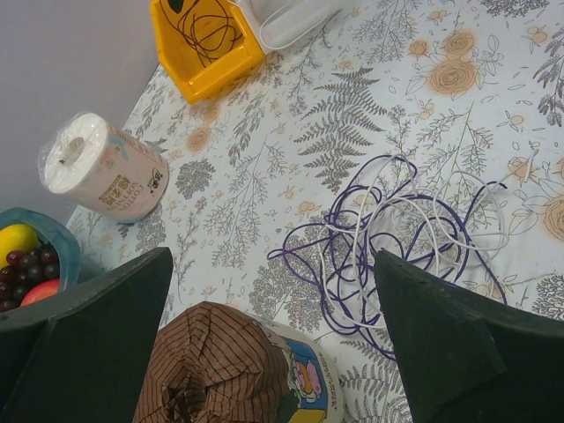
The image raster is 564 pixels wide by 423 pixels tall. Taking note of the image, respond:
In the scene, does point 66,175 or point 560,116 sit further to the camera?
point 66,175

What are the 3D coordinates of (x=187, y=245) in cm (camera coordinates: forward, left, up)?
(41.8, 10.6, -3.7)

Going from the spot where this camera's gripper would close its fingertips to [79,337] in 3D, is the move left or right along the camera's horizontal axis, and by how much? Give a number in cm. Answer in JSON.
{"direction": "left", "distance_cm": 4.4}

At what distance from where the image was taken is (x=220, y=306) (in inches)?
9.27

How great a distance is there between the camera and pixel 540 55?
31.0 cm

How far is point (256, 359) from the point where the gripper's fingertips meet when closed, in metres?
0.08

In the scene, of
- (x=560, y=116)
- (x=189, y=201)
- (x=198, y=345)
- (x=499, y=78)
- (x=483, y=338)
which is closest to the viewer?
(x=483, y=338)

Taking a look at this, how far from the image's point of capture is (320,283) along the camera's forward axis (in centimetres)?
32.7

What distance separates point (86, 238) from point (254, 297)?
12.11 inches

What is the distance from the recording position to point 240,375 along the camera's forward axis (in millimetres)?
195

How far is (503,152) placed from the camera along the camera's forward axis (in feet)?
0.97

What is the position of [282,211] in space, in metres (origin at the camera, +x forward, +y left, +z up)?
(0.374, -0.008, 0.003)

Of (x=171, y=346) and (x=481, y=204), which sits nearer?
(x=171, y=346)

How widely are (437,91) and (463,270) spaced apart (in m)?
0.18

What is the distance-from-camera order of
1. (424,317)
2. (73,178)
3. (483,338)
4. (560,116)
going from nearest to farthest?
(483,338) < (424,317) < (560,116) < (73,178)

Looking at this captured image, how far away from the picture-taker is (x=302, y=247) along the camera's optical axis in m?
0.35

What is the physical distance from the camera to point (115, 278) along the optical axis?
104 mm

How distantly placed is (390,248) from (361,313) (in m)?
0.06

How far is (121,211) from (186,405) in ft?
0.95

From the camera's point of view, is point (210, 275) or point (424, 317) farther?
point (210, 275)

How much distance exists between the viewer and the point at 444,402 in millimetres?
88

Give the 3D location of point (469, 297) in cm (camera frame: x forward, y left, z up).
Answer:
(9.2, -5.2, -2.2)

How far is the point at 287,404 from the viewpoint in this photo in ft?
0.65

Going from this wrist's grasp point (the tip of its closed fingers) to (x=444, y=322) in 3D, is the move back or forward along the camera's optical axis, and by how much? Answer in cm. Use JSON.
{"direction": "back", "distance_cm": 6.1}

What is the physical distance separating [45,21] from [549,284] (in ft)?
2.14

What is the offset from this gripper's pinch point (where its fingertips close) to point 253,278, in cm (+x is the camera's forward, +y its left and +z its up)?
(21.2, 2.1, -4.9)

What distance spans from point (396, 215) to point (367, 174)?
0.175ft
